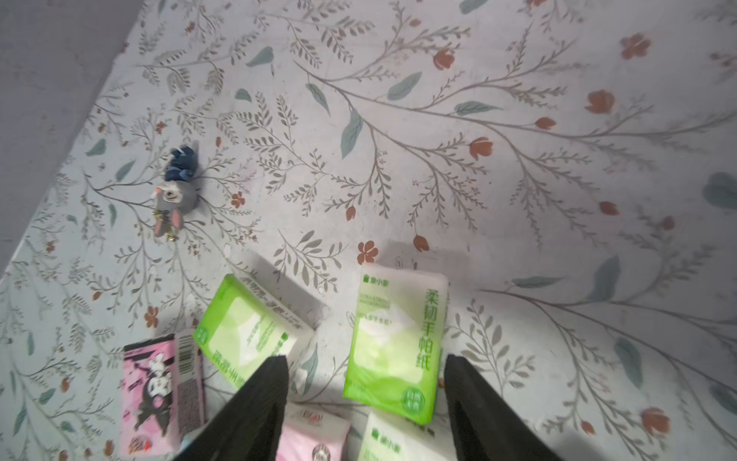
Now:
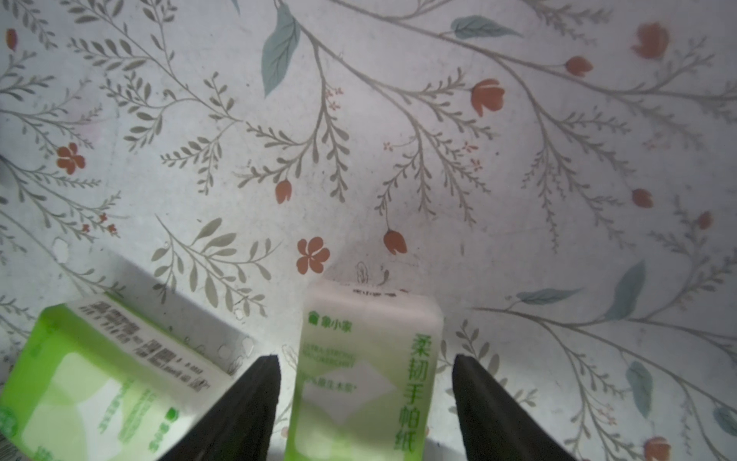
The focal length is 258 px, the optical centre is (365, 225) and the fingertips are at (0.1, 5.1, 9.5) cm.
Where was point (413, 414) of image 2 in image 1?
[428, 343]
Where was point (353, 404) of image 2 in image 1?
[389, 333]
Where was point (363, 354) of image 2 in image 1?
[395, 300]
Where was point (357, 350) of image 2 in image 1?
[392, 298]
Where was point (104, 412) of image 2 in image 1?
[250, 331]
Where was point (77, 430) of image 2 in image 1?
[236, 341]
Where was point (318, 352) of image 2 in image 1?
[368, 298]
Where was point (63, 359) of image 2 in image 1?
[233, 301]
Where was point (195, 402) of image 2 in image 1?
[296, 333]
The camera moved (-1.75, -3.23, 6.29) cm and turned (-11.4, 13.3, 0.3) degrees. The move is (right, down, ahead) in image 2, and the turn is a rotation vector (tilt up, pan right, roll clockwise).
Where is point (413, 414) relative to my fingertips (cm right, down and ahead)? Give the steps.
Match in image 1: (428, 343)
Lens distortion: small
Corrected for the turn = (428, 343) rotated by (11.4, -13.3, -0.3) degrees = (365, 283)
Disparity in y = 283 - 414 = -131 px
Pixels from centre = 283 - 225 = 58 px
Depth = (focal length * move down - pixels from centre * move ahead) / disparity = (258 * (-3.23) - 58 * 6.29) / (-131) = (-833.34 - 364.82) / (-131) = -1198.16 / (-131) = 9.1 cm
Right of the camera: about 1.7 cm
Down from the camera: about 6.2 cm
Offset = (right, down, depth) - fingertips = (1.7, 6.2, 9.1) - (0.1, 5.1, 9.5) = (1.6, 1.1, -0.4) cm
Between the fingers? yes
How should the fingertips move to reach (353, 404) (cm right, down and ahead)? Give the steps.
Match in image 1: (389, 333)
Lens distortion: small
Corrected for the turn = (389, 333) rotated by (11.4, -13.3, -0.3) degrees = (329, 277)
Disparity in y = 277 - 404 = -127 px
Pixels from centre = 277 - 225 = 52 px
Depth = (focal length * move down - pixels from centre * move ahead) / disparity = (258 * (-3.23) - 52 * 6.29) / (-127) = (-833.34 - 327.08) / (-127) = -1160.42 / (-127) = 9.1 cm
Right of the camera: about -0.4 cm
Down from the camera: about 5.9 cm
Offset = (right, down, depth) - fingertips = (-0.4, 5.9, 9.1) - (0.1, 5.1, 9.5) = (-0.5, 0.8, -0.4) cm
Between the fingers? yes
